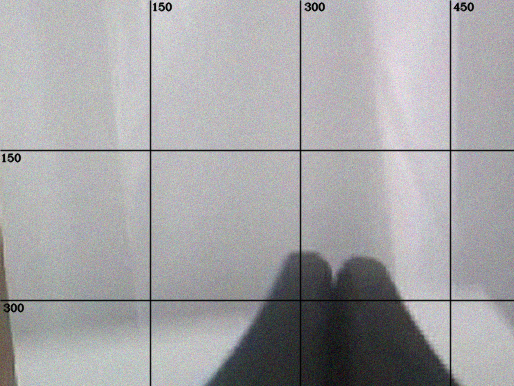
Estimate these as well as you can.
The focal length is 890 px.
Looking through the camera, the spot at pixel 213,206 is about 81.5 cm away.
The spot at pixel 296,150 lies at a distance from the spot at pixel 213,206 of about 9.1 cm.
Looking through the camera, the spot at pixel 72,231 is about 81.4 cm away.
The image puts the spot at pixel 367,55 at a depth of 76.9 cm.
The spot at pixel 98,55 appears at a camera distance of 76.0 cm.
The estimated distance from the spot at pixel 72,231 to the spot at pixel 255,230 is 16.0 cm.
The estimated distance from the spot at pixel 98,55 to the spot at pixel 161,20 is 6.1 cm.
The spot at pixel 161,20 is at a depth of 75.2 cm.
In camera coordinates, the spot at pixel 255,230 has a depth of 82.6 cm.
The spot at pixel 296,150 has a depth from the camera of 79.8 cm.
